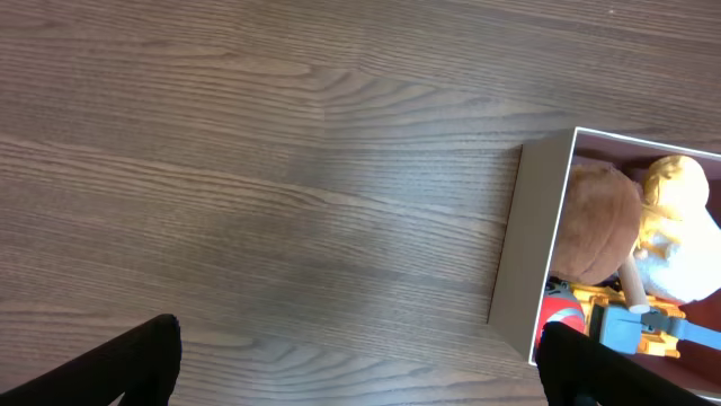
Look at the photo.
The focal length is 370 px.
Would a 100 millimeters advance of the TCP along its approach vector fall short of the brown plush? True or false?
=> True.
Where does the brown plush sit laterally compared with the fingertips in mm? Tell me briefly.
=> Taken left-right from the claw, the brown plush is located 194 millimeters right.
